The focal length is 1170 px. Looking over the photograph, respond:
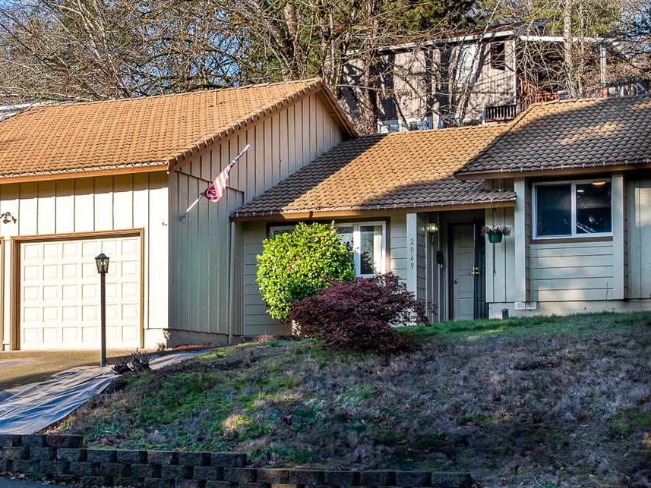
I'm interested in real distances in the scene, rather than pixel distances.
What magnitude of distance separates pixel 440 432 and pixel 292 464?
5.39 feet

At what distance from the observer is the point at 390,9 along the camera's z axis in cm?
3307

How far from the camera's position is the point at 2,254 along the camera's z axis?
868 inches

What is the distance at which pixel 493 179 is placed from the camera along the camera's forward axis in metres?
21.4

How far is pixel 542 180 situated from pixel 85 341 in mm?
8785

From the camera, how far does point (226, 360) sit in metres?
15.8

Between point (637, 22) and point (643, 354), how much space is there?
18.9 feet

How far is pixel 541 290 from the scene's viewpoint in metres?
20.8

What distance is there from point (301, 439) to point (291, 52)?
840 inches

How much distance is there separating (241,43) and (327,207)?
12.0m

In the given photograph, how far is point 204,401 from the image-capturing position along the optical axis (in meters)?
14.3

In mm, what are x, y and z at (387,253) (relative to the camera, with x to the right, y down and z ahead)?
(1200, 170, 22617)

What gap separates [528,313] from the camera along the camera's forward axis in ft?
68.1

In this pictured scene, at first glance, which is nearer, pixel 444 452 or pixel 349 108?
pixel 444 452

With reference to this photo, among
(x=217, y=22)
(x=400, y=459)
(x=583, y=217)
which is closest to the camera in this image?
(x=400, y=459)

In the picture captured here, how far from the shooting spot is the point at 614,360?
46.1 ft

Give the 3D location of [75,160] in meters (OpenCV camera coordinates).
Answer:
(-4.70, -1.57, 21.81)

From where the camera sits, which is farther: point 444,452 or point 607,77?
point 607,77

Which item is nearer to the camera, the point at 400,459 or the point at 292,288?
the point at 400,459

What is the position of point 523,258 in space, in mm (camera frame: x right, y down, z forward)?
(3520, 249, 20873)

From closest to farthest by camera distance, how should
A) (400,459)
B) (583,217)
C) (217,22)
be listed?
(400,459) < (583,217) < (217,22)

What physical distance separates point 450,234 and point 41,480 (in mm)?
11564

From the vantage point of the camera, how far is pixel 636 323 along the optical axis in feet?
52.4
